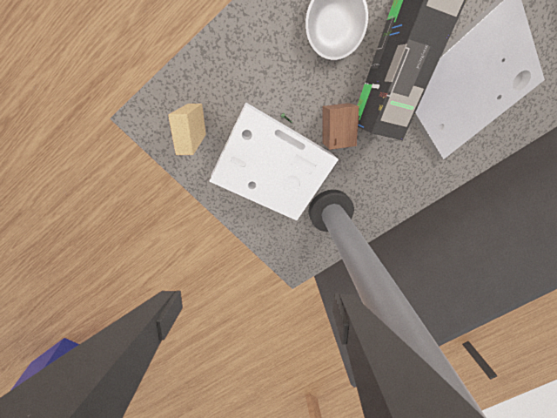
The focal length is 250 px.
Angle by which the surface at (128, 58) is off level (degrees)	0 degrees
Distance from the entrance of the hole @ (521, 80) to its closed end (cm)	1.4 cm
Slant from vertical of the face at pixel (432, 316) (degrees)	0 degrees
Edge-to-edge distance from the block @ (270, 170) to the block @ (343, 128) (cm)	0.7 cm
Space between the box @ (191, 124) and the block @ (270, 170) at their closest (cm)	3.5 cm
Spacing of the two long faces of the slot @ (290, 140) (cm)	1.1 cm
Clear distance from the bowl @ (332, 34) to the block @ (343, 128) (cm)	6.4 cm
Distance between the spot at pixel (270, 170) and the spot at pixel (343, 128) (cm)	13.3 cm
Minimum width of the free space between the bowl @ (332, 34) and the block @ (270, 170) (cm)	11.0 cm
